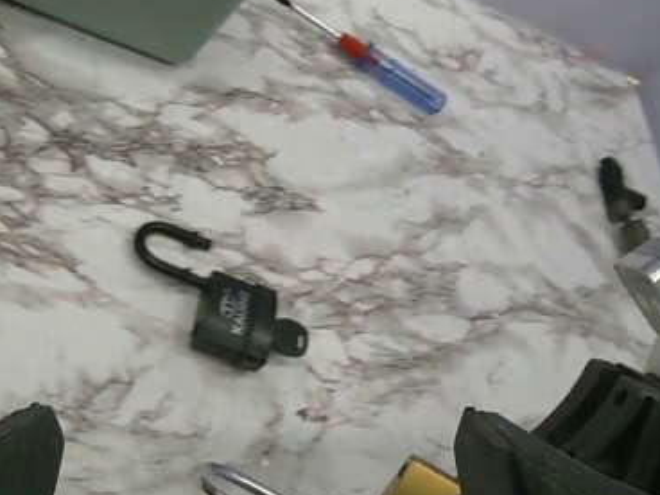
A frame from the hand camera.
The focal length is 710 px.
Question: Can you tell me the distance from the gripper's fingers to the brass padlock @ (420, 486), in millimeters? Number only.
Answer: 176

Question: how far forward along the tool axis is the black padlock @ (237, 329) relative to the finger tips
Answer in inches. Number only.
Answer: 8.2

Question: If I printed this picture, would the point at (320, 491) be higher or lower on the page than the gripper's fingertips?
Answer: lower

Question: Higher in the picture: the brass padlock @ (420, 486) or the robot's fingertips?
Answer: the robot's fingertips

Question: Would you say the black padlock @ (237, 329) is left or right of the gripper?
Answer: left

